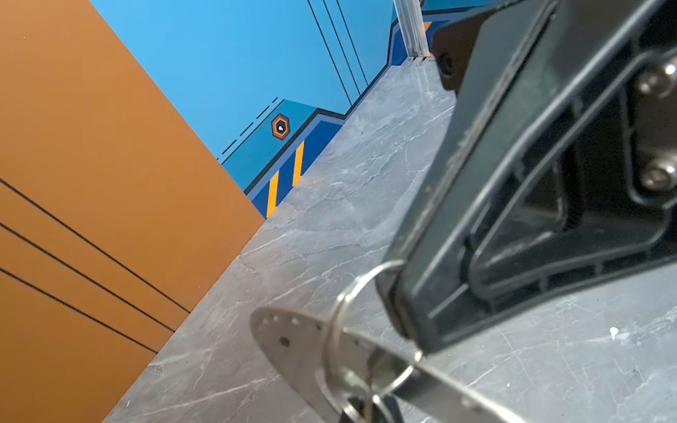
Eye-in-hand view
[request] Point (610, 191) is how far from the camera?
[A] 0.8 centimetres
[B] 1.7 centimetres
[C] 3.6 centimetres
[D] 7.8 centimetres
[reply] D
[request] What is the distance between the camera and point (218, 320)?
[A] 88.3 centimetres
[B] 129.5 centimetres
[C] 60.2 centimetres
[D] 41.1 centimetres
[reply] C
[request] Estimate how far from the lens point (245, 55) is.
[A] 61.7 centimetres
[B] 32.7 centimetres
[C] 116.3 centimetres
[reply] A
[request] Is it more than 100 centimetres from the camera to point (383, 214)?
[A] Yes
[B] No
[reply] B
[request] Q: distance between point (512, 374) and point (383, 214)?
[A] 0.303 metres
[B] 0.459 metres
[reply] A
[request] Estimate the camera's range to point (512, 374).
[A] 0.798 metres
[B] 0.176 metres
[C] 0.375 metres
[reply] C
